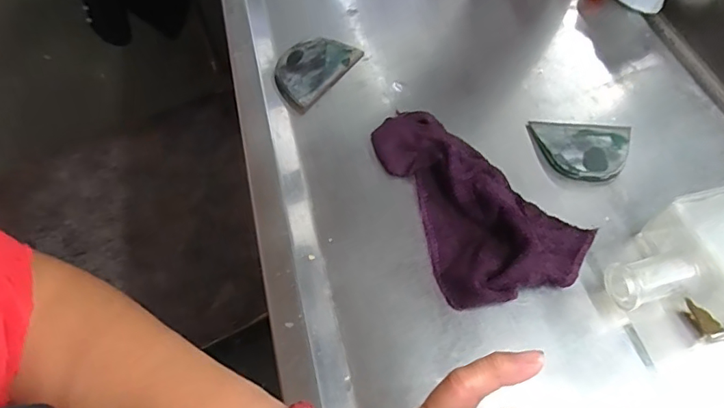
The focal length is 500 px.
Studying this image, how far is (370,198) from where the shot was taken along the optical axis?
39.7 cm

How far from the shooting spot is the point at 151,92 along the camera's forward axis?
1.45 metres

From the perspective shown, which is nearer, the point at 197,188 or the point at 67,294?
the point at 67,294

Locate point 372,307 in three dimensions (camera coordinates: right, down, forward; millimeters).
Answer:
(7, 72, 350)

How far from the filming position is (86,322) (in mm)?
261

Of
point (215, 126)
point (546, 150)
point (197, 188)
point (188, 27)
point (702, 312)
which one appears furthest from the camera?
point (188, 27)

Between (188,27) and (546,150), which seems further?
(188,27)

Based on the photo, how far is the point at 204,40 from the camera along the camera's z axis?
1.35 metres

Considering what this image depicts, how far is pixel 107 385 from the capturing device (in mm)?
244

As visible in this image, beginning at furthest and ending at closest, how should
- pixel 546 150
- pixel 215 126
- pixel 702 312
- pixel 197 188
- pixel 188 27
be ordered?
pixel 188 27 → pixel 215 126 → pixel 197 188 → pixel 546 150 → pixel 702 312

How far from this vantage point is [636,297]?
0.33m

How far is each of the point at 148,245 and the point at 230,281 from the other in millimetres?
216

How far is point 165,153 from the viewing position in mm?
1195

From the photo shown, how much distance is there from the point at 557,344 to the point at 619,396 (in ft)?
0.15

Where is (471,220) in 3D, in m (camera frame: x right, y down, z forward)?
(0.082, 0.013, 0.377)

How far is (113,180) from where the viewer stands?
1115mm

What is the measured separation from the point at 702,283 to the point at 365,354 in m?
0.23

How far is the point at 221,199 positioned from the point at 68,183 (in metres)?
0.36

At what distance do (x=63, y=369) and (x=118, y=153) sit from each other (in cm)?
105.5

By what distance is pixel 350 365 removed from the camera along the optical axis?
32.7cm

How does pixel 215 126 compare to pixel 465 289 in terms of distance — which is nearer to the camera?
pixel 465 289

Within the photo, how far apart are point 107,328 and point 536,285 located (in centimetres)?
26.8

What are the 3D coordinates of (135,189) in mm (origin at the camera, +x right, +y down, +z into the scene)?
(-494, -31, 1103)
